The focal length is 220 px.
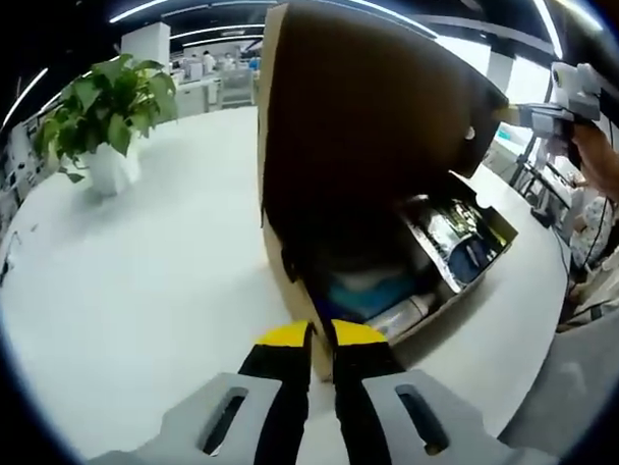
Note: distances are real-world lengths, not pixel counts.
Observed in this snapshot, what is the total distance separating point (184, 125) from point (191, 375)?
826 mm

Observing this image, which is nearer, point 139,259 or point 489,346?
point 489,346

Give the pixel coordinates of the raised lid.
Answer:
(366, 106)

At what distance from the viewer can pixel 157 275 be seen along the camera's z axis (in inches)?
8.69

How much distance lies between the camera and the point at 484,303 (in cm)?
21.4

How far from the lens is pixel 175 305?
0.651ft

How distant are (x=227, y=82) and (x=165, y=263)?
9.930 feet

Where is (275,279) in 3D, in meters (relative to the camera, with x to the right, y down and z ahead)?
(-0.039, 0.053, 0.237)

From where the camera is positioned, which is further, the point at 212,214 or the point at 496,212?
the point at 212,214

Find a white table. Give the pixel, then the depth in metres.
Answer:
(142,279), 0.212 metres

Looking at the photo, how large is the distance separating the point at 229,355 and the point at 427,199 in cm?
28.3

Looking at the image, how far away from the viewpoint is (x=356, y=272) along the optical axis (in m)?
0.21

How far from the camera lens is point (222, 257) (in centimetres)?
25.3

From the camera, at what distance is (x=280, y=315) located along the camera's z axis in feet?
0.68

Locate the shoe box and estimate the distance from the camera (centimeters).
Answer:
(467, 279), 16.4 centimeters

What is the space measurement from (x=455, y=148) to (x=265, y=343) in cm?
31.7

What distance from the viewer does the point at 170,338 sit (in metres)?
0.17

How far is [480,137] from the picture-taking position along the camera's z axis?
0.22 meters

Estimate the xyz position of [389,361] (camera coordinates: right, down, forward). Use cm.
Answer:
(3.0, 5.0, 6.8)

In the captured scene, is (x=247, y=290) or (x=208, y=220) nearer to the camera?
(x=247, y=290)
